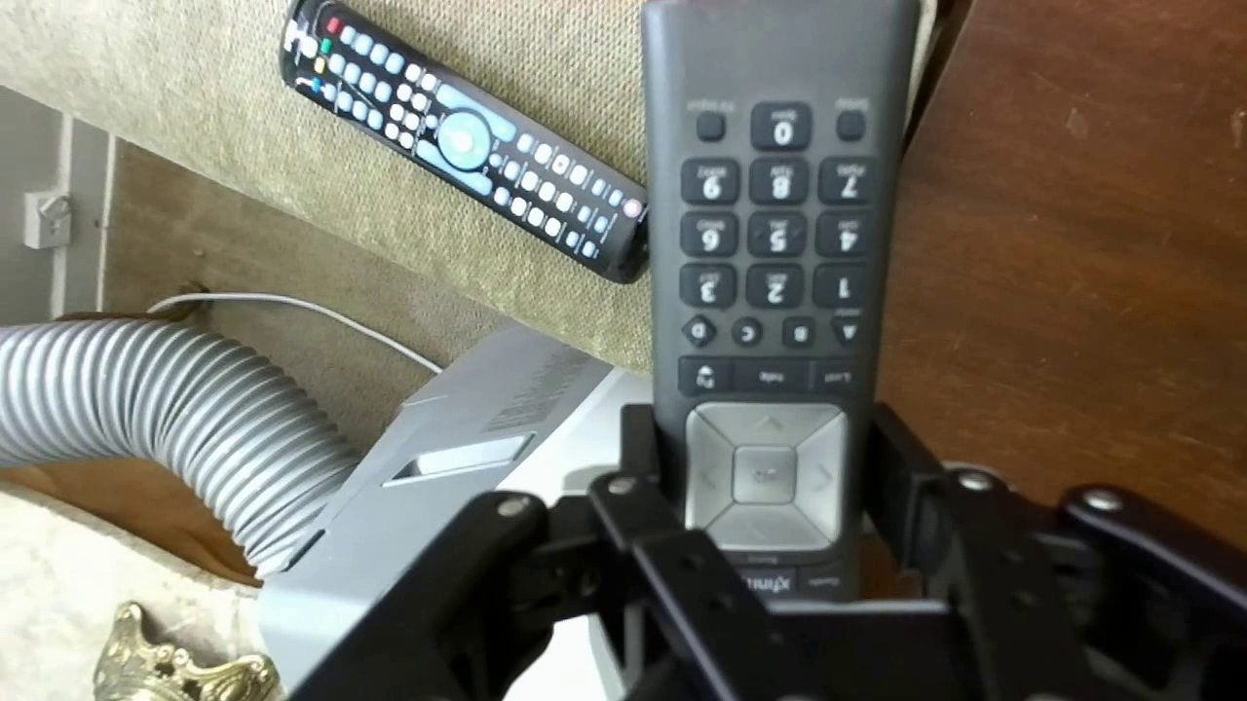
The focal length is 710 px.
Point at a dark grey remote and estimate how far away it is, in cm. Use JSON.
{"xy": [776, 74], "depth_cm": 12.7}
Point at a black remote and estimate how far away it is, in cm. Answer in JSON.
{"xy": [353, 69], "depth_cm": 33.5}
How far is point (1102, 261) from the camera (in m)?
0.443
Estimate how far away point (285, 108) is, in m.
0.385
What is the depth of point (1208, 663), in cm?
9.8
